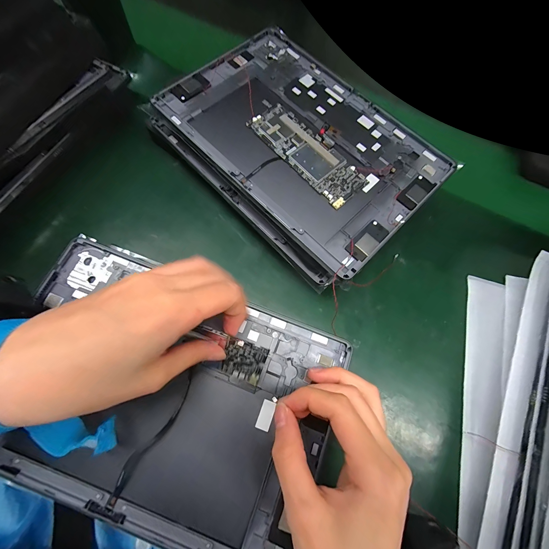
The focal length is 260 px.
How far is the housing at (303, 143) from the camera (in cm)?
24.9
